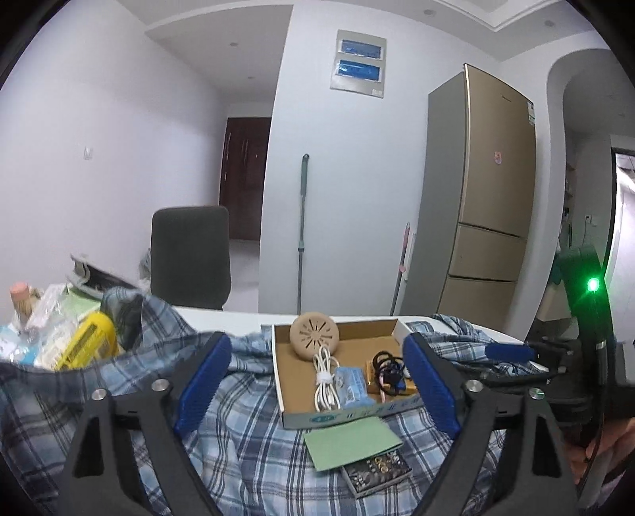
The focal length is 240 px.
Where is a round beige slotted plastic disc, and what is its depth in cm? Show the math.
Position in the image: (314, 336)
Opposite edges: (289, 342), (338, 327)
Apparent span = √((338 − 289)² + (342 − 327)²) = 51 px
Actual span ≈ 8.4 cm
Depth = focal length × actual span ÷ apparent span = 240 × 8.4 ÷ 51 = 39.5 cm
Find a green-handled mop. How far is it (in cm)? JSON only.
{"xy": [303, 230], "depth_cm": 141.3}
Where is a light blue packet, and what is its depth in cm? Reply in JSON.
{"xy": [351, 387], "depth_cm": 28.7}
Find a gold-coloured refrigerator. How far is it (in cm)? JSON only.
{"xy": [488, 191], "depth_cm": 88.4}
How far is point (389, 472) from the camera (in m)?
0.172
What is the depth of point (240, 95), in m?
3.023
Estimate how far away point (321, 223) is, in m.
1.424
